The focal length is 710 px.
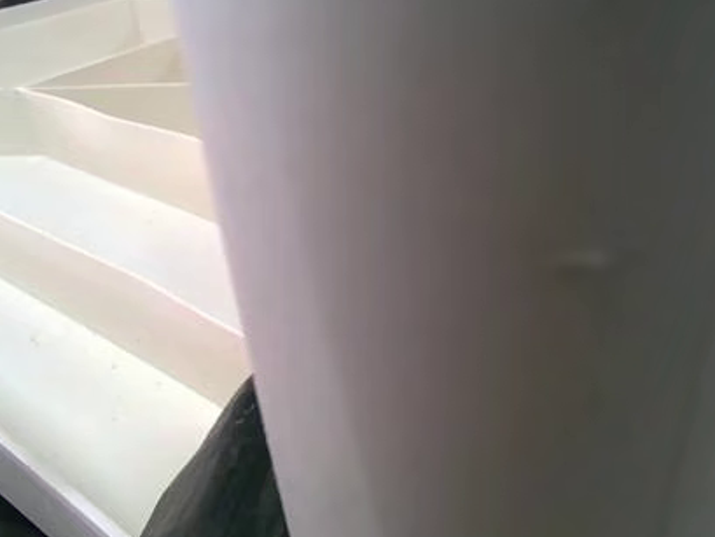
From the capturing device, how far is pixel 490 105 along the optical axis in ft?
0.16

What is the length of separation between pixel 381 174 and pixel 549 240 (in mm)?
14

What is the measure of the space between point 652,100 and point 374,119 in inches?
0.78

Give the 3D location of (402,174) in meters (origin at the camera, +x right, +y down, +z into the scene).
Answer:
(0.004, -0.007, 0.053)

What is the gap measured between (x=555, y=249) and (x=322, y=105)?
0.068ft

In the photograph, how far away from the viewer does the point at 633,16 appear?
4.6cm

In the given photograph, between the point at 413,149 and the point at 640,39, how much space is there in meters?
0.02

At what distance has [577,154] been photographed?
5.0cm

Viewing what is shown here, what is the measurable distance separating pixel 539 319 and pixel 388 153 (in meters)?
0.02

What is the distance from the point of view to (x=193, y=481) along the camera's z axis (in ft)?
0.21

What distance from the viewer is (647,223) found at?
5.1 centimetres

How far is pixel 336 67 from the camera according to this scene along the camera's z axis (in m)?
0.05

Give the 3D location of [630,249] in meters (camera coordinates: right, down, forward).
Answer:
(0.021, -0.001, 0.052)

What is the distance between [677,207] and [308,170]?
0.093ft

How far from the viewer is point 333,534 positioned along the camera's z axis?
0.198 feet

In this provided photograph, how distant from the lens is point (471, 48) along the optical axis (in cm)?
4.9

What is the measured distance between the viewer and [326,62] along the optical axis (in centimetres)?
5.3

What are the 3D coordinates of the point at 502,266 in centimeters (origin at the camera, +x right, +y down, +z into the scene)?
(1.1, 0.0, 5.4)
